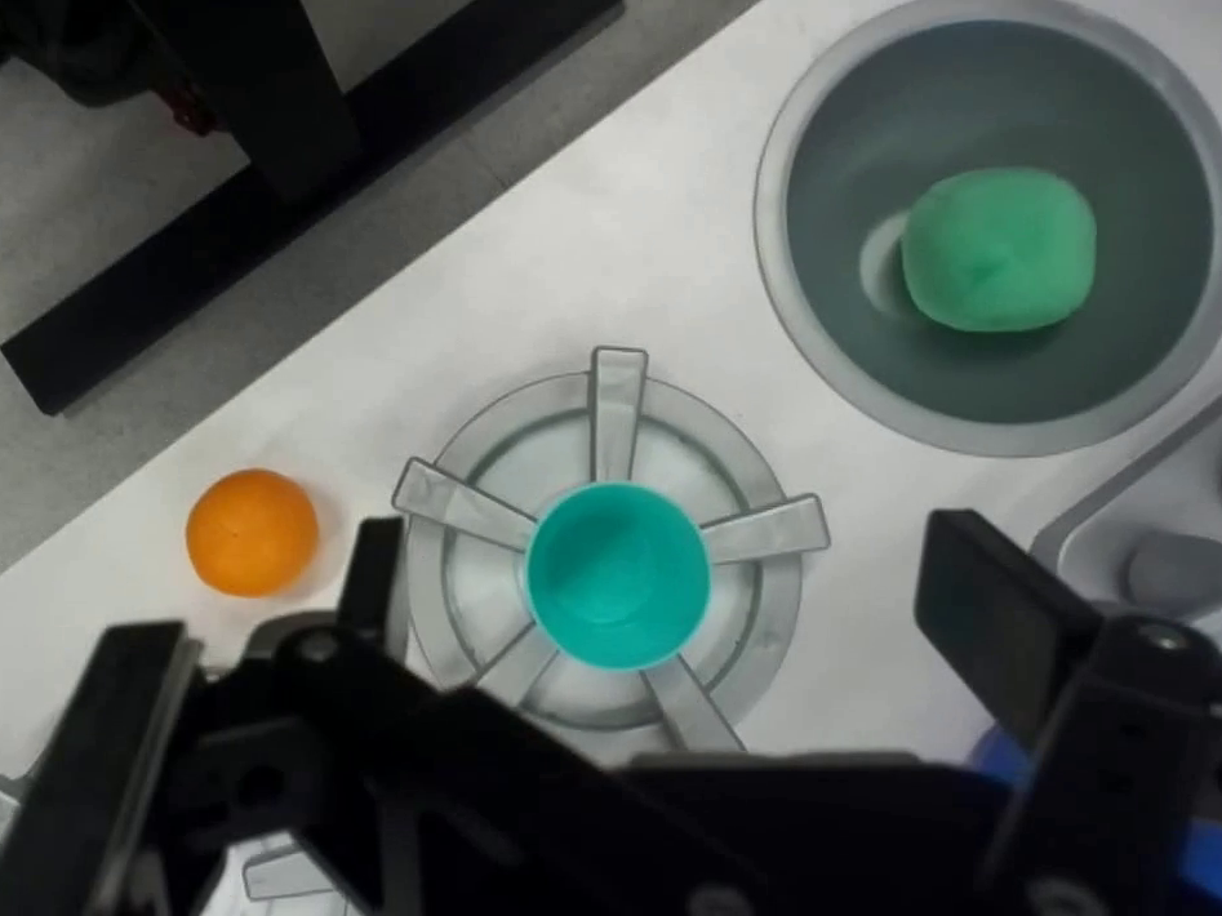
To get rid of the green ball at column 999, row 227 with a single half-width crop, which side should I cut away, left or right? right
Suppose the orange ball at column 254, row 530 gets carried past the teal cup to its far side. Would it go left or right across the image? right
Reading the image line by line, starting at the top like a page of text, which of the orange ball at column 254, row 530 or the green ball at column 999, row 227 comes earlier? the green ball
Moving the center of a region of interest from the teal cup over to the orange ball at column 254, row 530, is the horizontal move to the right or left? left
